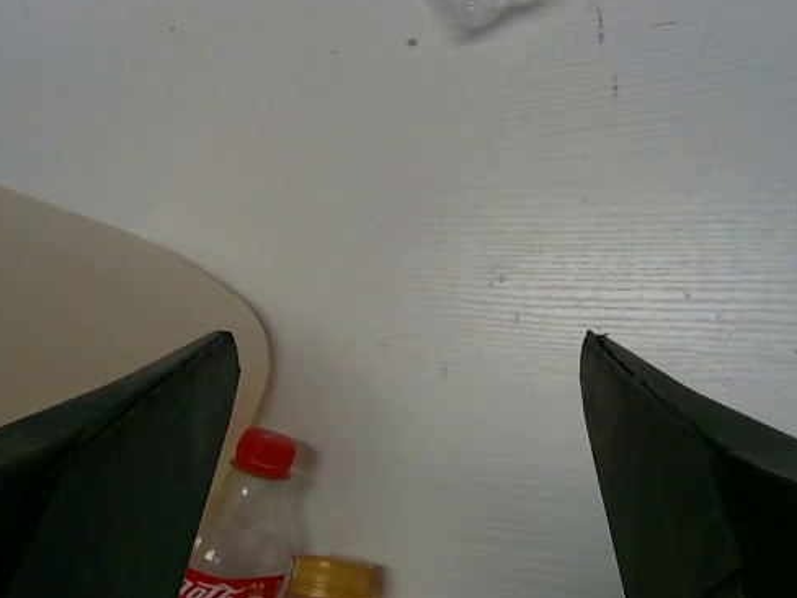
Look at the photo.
Query: From the tips of the fingers, how far forward along the approach axis is the bottle at pixel (240,562)?
Result: 7 mm.
Query: Compute the lateral displacement of the bottle at pixel (240,562) from the center of the fingertips.
Result: 89 mm to the left.
